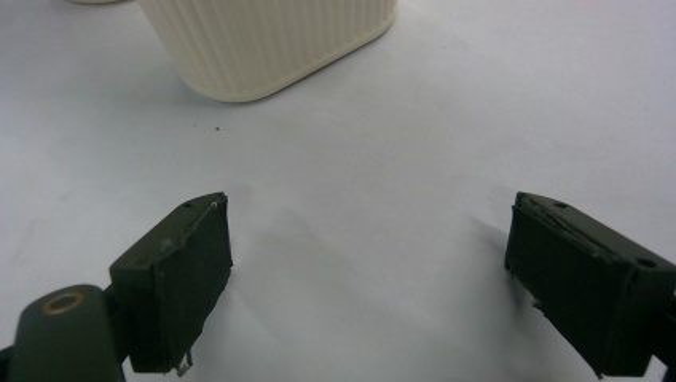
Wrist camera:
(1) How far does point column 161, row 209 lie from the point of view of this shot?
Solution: I'd say 11.6 cm.
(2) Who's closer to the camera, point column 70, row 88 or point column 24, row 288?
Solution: point column 24, row 288
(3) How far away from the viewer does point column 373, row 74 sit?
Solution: 13.9 cm from the camera.
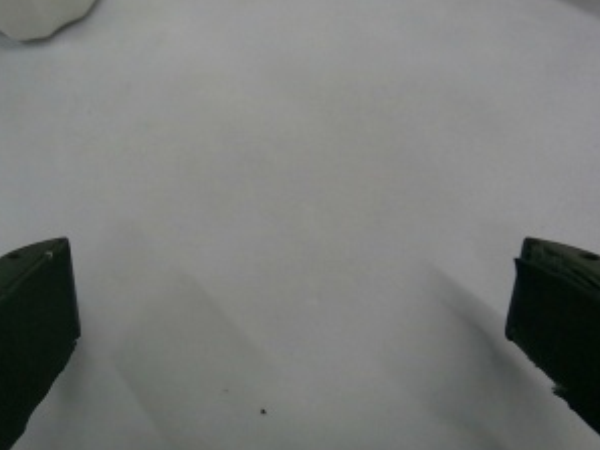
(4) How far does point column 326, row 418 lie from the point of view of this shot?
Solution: I'd say 9.8 cm.
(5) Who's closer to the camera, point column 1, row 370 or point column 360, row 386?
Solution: point column 1, row 370
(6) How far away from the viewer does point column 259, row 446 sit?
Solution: 9.4 cm from the camera.
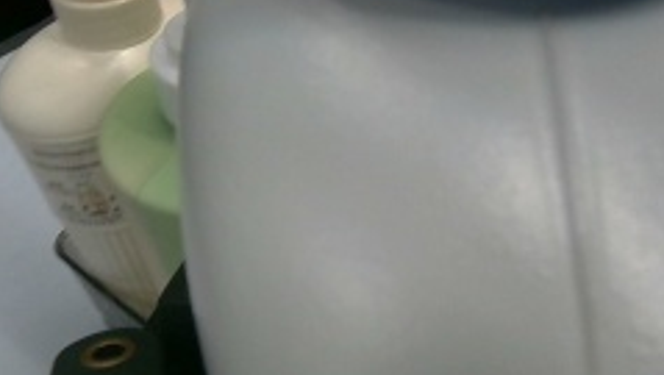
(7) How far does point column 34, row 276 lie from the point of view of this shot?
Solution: I'd say 38.0 cm.
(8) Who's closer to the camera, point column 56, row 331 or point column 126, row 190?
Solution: point column 126, row 190
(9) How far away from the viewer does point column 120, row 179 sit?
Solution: 18.1 cm from the camera.
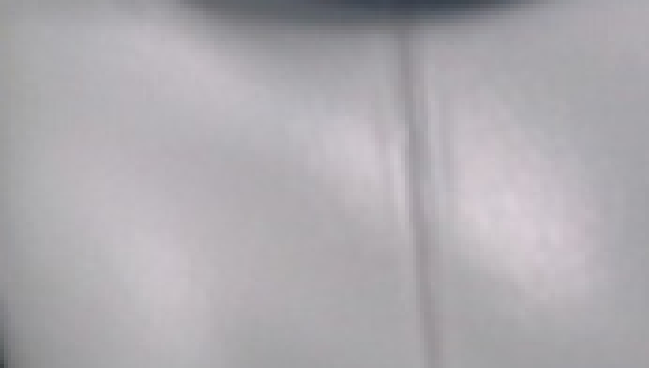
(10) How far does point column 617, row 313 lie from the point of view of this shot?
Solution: I'd say 6.5 cm.
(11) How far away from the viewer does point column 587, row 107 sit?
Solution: 6.8 cm from the camera.
